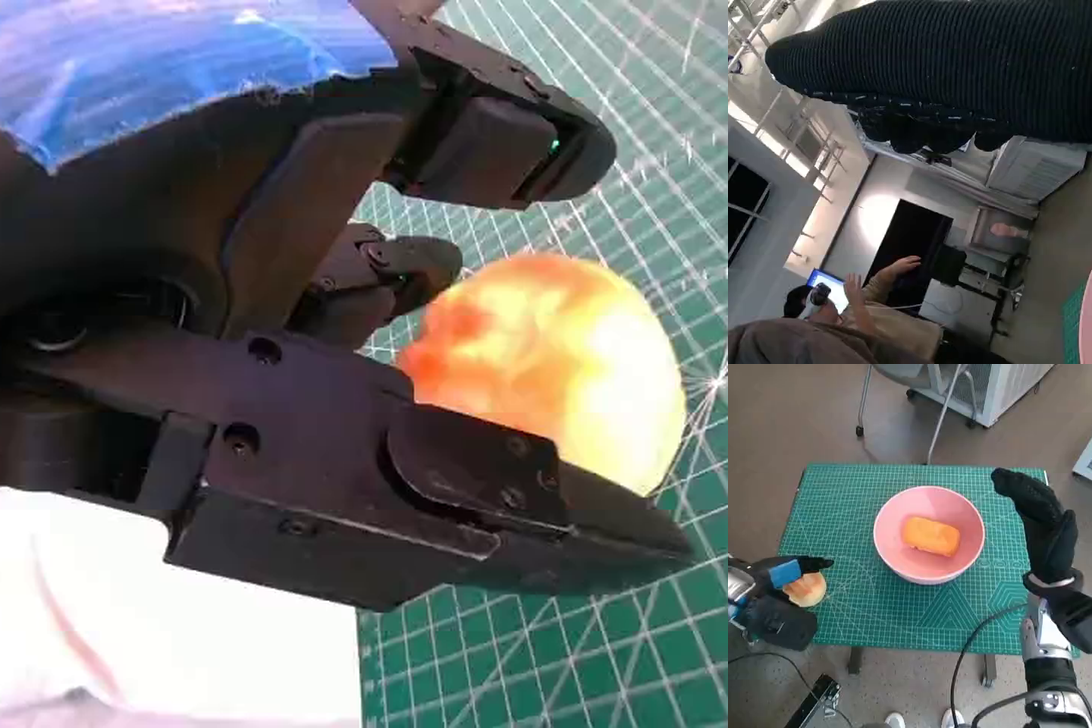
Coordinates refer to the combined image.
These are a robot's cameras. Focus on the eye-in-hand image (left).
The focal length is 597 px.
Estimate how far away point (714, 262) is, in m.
0.161
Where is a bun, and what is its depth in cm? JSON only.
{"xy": [550, 365], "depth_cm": 12.5}
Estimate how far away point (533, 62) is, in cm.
27.2
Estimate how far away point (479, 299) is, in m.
0.142
